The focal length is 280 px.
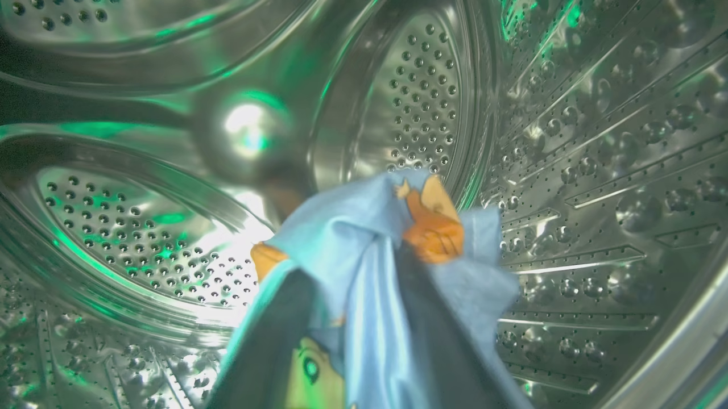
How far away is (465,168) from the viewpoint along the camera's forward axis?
0.289 metres

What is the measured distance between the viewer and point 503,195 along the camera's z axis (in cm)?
25.3

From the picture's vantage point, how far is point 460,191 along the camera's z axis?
0.295 metres
